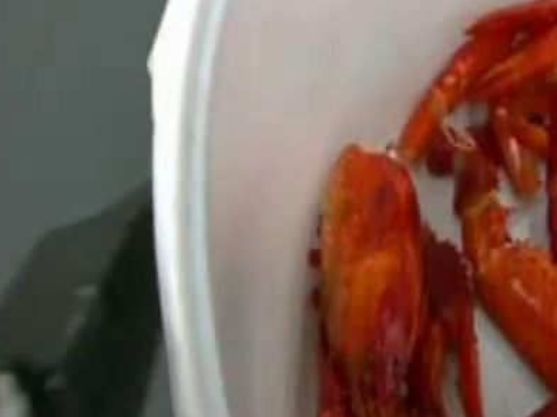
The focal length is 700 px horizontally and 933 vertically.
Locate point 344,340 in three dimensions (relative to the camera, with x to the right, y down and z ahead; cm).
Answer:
(1.5, 2.1, 15.0)

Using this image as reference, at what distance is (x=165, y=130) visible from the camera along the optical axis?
0.322ft

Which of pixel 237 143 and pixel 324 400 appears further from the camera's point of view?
pixel 324 400

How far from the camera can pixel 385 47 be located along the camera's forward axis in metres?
0.170

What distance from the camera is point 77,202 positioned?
0.678 feet

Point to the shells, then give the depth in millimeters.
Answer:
[552, 330], 160 millimeters

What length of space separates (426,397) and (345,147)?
49 millimetres

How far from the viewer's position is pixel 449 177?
7.17 inches

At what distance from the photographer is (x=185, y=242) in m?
0.092

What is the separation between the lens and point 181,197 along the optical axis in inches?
3.70

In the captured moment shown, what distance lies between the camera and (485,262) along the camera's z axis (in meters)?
0.168

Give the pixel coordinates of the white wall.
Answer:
(218, 299)

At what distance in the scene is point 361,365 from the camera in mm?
148

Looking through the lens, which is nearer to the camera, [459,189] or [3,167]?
[459,189]

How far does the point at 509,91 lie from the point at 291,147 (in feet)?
0.226

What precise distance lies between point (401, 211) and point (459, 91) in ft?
0.140

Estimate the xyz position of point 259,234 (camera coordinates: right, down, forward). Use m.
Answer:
(-0.003, 0.004, 0.137)

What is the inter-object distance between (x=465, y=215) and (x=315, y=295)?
1.69 inches

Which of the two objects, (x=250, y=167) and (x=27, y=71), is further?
(x=27, y=71)
